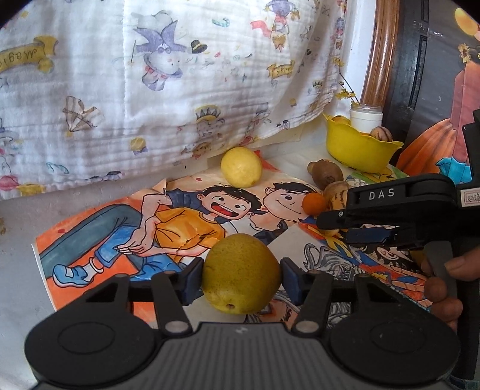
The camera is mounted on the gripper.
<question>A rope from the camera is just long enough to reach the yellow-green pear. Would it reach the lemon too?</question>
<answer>No.</answer>
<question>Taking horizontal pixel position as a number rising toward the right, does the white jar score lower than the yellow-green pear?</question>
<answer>No.</answer>
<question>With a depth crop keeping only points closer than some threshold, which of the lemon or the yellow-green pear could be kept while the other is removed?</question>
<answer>The yellow-green pear.</answer>
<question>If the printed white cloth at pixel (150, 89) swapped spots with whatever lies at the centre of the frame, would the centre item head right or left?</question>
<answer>Left.</answer>
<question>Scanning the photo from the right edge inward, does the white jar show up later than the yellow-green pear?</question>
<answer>No.</answer>
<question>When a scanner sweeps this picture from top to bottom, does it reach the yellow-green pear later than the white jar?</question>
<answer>Yes.</answer>
